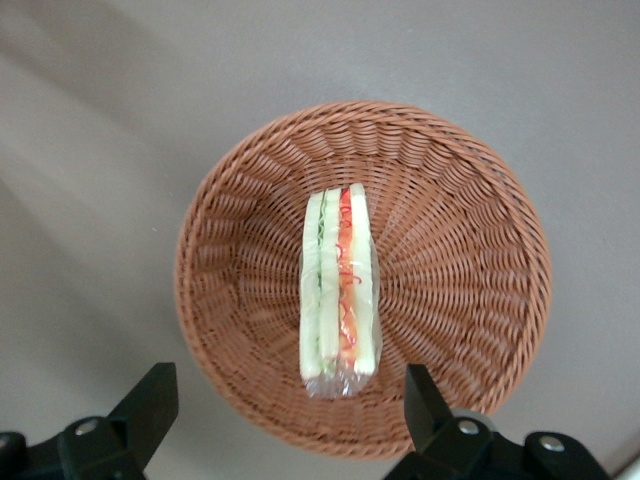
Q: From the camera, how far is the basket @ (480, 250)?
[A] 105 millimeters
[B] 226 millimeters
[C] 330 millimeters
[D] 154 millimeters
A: [C] 330 millimeters
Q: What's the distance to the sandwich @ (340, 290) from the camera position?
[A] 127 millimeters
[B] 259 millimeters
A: [B] 259 millimeters
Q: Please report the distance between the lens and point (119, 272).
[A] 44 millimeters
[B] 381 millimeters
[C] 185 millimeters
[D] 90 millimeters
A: [B] 381 millimeters
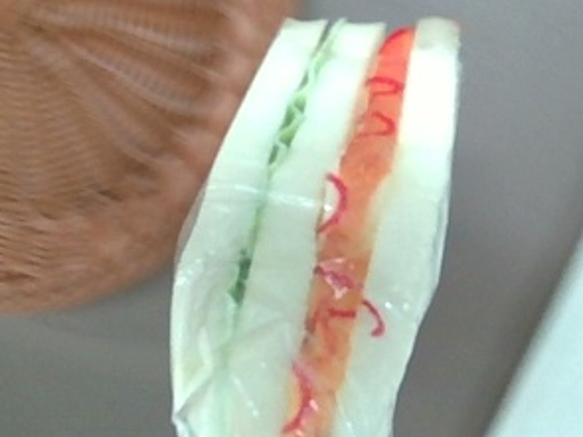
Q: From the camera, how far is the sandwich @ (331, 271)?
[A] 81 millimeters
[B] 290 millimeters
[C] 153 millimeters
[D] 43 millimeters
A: [C] 153 millimeters
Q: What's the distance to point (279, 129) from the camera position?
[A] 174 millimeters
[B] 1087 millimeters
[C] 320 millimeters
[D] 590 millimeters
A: [A] 174 millimeters
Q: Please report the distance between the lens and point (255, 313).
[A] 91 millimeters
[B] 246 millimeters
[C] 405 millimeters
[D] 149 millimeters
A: [D] 149 millimeters
